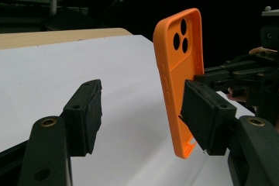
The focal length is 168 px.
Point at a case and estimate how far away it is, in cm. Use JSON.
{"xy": [178, 70], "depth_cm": 17.1}
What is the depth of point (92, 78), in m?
0.368
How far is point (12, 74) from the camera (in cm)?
30.2
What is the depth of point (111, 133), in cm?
28.2
